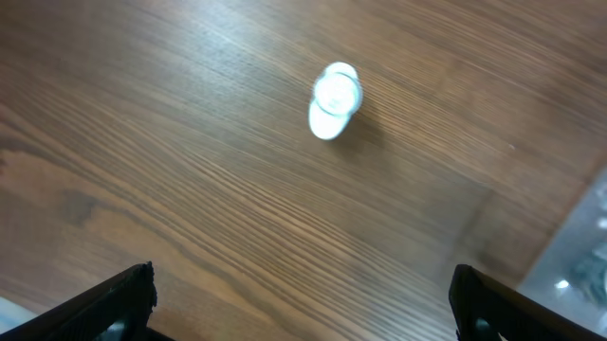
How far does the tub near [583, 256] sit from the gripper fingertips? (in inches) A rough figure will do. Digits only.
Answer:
16
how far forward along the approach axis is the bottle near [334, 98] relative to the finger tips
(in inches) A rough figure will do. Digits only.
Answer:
6
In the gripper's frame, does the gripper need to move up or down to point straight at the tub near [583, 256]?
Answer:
down
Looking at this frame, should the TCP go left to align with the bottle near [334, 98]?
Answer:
no
